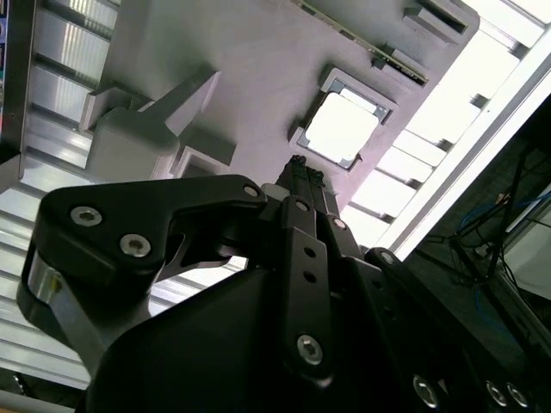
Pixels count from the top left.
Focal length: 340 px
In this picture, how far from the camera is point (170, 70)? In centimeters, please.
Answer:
24.6
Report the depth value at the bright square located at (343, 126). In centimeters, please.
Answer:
24.8
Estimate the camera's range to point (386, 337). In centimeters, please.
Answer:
7.4
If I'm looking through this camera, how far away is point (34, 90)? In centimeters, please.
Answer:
26.0
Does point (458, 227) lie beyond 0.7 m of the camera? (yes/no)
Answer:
Yes.
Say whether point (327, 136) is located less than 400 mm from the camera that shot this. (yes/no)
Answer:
Yes.
